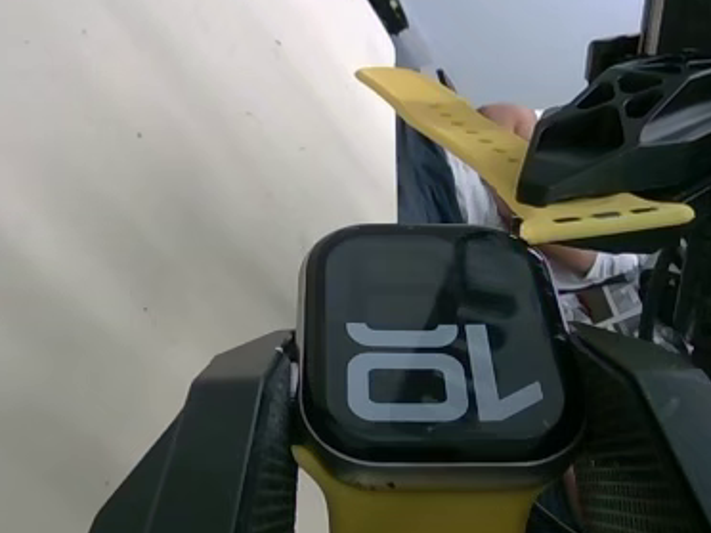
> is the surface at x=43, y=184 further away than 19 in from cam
no
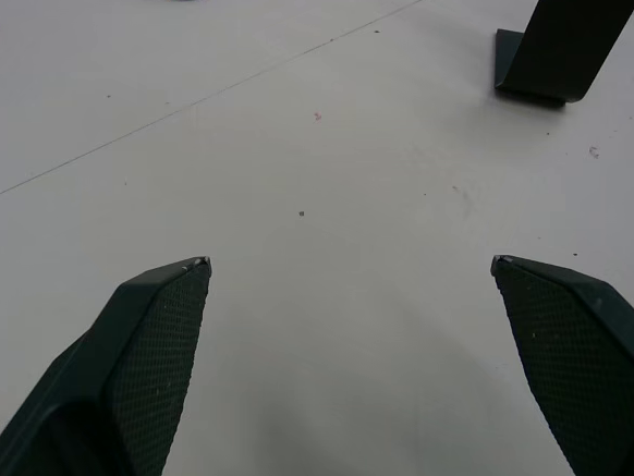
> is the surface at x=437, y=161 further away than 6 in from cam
yes
